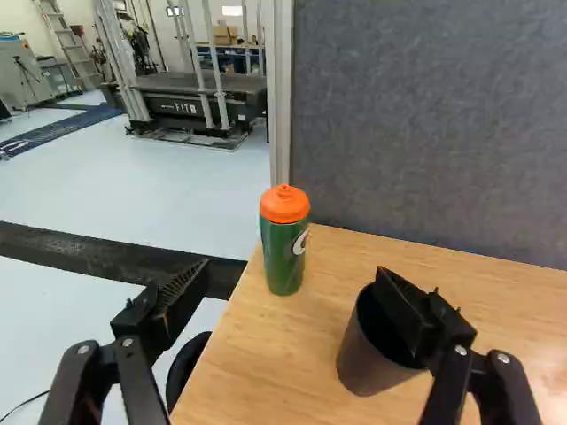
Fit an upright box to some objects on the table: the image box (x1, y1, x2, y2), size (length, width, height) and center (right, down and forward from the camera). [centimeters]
green bottle: [260, 184, 310, 295]; [6.6, 4.9, 21.7]; [0.2, 6.6, 34.4] cm

